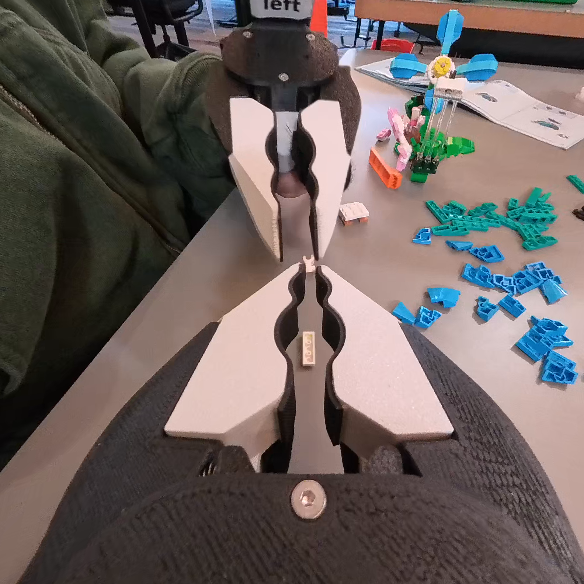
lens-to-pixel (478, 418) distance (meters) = 0.064
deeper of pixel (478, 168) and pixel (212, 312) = pixel (478, 168)
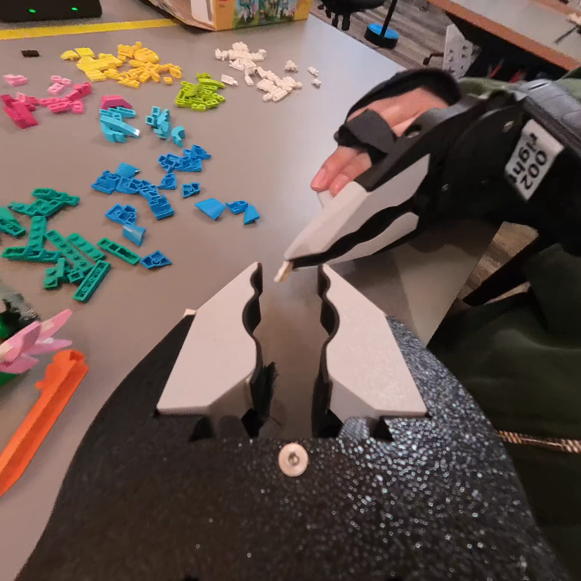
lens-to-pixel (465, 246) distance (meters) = 0.269
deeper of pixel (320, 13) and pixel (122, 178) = pixel (320, 13)
